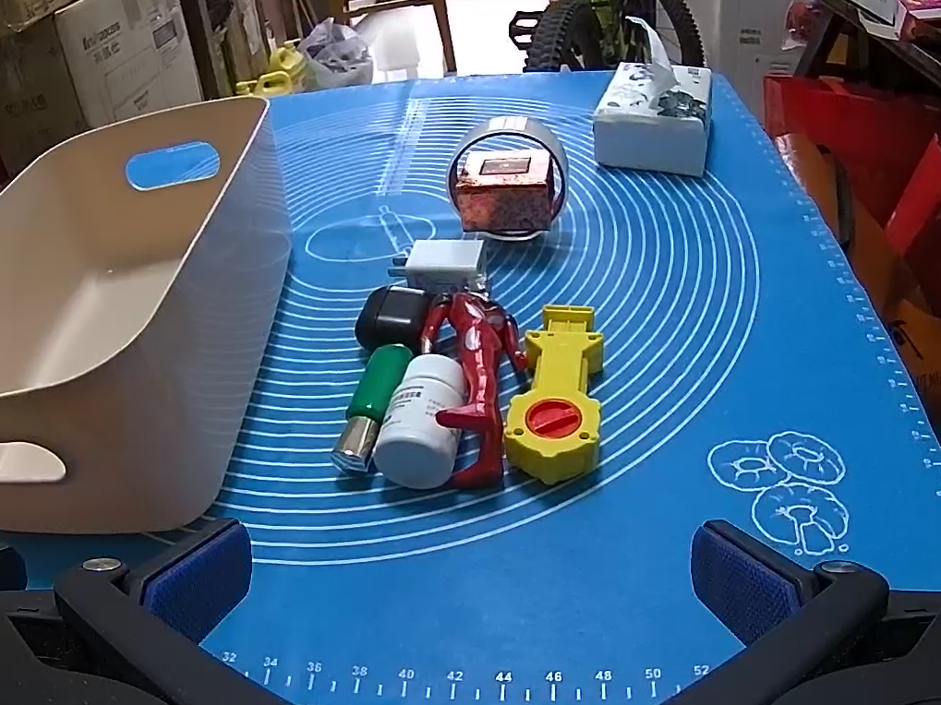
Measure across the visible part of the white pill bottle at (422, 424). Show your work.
Real size ≈ 6.8 cm
Edge pixels: (407, 487), (440, 355)
Size in pixels = √((440 - 407)² + (487 - 355)²) = 136 px
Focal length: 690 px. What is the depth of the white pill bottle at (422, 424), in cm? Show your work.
Distance from the camera = focal length · real size / size in pixels = 690 · 6.8 / 136 = 34.5 cm
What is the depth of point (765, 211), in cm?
49.4
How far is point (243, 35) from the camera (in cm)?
158.7
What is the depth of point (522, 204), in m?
0.44
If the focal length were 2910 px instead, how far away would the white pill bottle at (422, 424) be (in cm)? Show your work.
Distance from the camera = focal length · real size / size in pixels = 2910 · 6.8 / 136 = 145.5 cm
